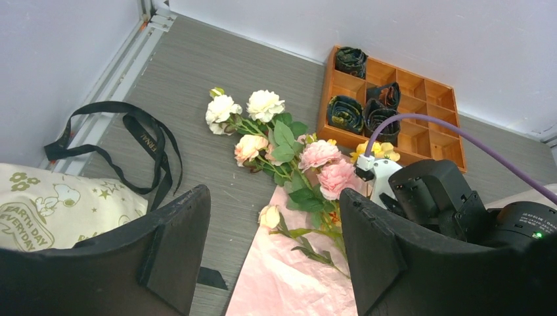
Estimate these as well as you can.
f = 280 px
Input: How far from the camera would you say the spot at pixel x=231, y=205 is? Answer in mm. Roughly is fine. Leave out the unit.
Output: 510
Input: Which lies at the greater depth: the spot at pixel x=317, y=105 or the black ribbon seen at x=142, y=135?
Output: spot at pixel x=317, y=105
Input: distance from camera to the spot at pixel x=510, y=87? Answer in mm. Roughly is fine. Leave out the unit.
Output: 717
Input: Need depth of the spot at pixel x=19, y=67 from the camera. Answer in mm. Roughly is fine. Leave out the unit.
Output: 403
